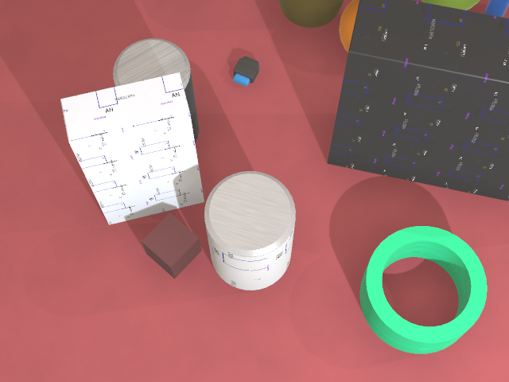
[request] Depth of the can at (250, 229) from the viewer?
[reply] The can at (250, 229) sits about 0.673 m away.
[request] By what amount is pixel (39, 19) deeper than the cube at (172, 245)?
[reply] My estimate is 0.131 m.
[request] Identify the one closer to the camera: the plug at (246, 71) or pixel (361, 110).
[reply] Should be pixel (361, 110).
